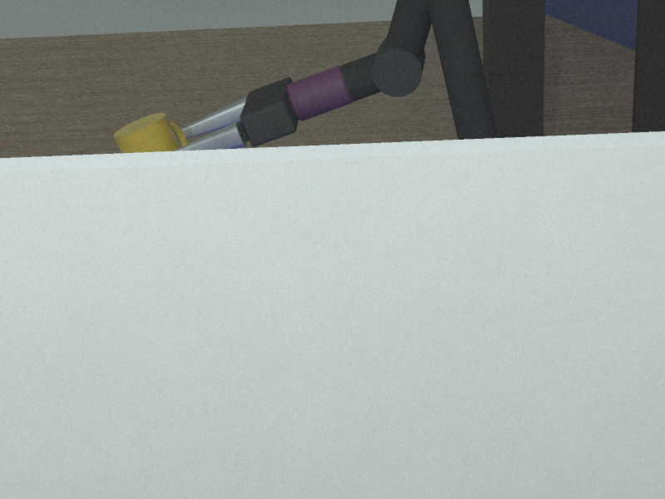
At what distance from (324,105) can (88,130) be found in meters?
3.170

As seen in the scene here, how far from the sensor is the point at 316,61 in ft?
17.251

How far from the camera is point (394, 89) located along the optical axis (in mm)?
1600

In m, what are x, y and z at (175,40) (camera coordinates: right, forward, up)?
(-0.701, 5.674, 0.935)

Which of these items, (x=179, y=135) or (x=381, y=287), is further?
(x=179, y=135)

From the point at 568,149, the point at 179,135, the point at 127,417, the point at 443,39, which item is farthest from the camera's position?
the point at 179,135

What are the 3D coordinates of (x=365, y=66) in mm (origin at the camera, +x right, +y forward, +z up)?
(42, 1605, 232)

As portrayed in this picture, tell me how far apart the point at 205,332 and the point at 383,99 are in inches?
162.43

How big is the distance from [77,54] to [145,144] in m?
4.103

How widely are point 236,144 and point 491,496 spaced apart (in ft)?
2.985

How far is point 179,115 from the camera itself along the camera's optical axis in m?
4.754

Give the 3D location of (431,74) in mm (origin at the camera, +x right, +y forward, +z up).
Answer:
(393, 5019, 692)

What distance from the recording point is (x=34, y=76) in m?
5.309

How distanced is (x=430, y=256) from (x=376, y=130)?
381.9 centimetres

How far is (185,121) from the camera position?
469.1 cm

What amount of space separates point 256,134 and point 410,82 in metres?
0.204

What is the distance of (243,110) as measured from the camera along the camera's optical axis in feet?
5.281

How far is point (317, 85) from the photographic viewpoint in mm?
1614

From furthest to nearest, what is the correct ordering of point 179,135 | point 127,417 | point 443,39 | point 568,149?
point 179,135 → point 443,39 → point 127,417 → point 568,149

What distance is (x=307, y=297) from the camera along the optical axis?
0.698 metres

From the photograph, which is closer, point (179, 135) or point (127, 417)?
point (127, 417)

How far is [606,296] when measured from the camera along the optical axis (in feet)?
2.264
